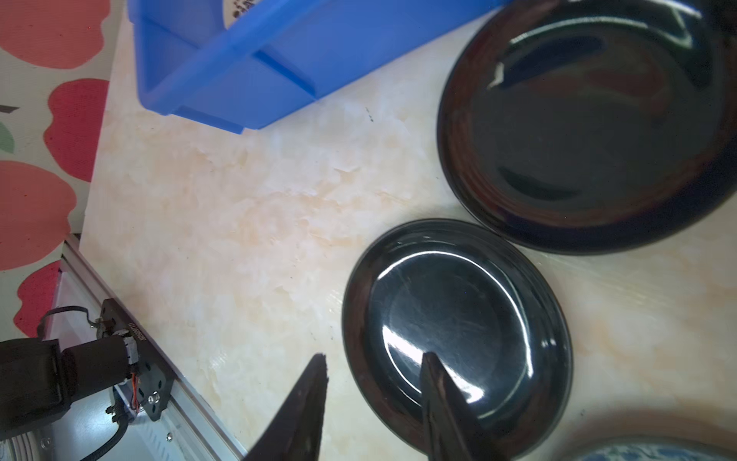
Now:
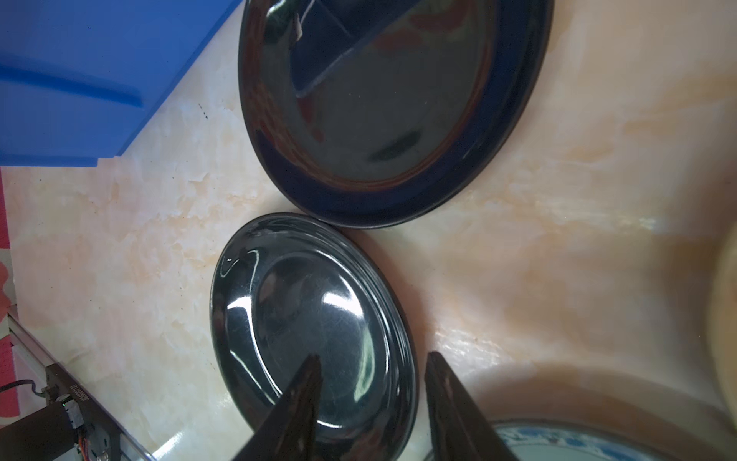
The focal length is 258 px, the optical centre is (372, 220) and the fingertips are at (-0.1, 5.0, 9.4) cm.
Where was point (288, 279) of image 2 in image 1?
[438, 277]
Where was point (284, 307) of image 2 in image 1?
[423, 300]
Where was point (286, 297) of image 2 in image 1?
[428, 292]
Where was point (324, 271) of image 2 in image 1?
[477, 278]
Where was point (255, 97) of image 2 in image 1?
[452, 118]
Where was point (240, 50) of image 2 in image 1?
[452, 73]
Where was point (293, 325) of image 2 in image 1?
[426, 317]
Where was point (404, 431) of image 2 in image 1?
[545, 430]
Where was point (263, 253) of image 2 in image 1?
[421, 250]
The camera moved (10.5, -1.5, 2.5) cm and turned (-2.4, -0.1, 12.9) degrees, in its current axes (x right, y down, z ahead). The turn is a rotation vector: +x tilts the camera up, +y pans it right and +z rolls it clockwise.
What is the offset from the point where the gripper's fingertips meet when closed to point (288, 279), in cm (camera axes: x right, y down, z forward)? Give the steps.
Match in image 1: (438, 277)
Lens distortion: small
Corrected for the turn = (438, 277) rotated by (2.4, 0.1, -12.9) degrees = (448, 250)
Shift in x = 448 - 288 = 160 px
Pixels from centre = 448 - 372 = 76 px
Depth = (focal length · move right - pixels from centre · move ahead) / shift = (258 · 10.5 - 76 · 2.5) / 160 = (2709 - 190) / 160 = 2519 / 160 = 15.7 cm
Right of the camera ≈ -5.1 cm
Down from the camera ≈ 3.4 cm
From the fingertips = (right, down, depth) - fingertips = (-5.1, 3.4, 15.7) - (-0.1, 5.0, 9.4) = (-5.0, -1.6, 6.3) cm
Between the fingers? no
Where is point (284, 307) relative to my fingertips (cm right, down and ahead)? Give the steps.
Match in image 1: (423, 300)
Lens distortion: small
Corrected for the turn = (423, 300) rotated by (2.4, 0.1, -12.9) degrees = (438, 275)
Shift in x = 438 - 284 = 154 px
Pixels from centre = 438 - 372 = 66 px
Depth = (focal length · move right - pixels from centre · move ahead) / shift = (258 · 10.5 - 66 · 2.5) / 154 = (2709 - 165) / 154 = 2544 / 154 = 16.5 cm
Right of the camera ≈ -5.6 cm
Down from the camera ≈ 5.2 cm
From the fingertips = (right, down, depth) - fingertips = (-5.6, 5.2, 16.5) - (-0.1, 5.0, 9.4) = (-5.5, 0.2, 7.1) cm
Between the fingers? no
